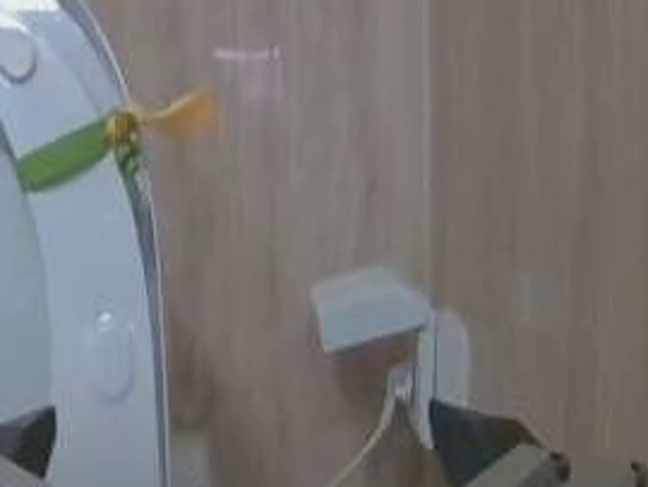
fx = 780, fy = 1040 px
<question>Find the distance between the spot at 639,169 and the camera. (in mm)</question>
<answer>513 mm</answer>
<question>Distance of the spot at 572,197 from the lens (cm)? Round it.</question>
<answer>60 cm</answer>
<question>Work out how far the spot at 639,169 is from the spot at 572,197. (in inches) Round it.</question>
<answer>3 in</answer>
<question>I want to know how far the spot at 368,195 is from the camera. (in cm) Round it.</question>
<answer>96 cm</answer>
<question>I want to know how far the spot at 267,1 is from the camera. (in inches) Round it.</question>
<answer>36 in</answer>
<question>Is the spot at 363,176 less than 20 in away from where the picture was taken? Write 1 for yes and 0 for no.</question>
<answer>0</answer>
